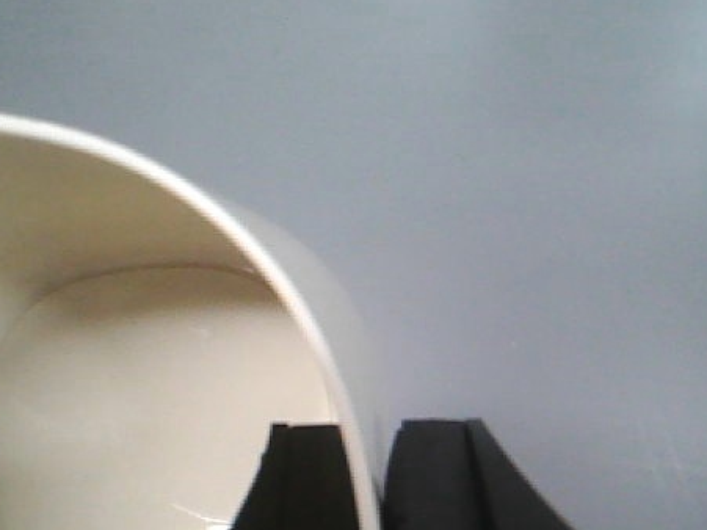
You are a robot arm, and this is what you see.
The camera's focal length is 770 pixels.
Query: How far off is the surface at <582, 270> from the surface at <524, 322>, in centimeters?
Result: Approximately 17.2 centimeters.
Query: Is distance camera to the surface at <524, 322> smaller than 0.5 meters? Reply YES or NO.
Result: NO.
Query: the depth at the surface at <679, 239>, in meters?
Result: Approximately 1.368 meters.
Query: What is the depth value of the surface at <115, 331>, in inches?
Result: Approximately 6.8 inches.
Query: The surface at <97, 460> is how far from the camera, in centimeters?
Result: Approximately 18.0 centimeters.
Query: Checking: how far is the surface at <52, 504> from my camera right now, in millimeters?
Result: Approximately 175 millimeters.
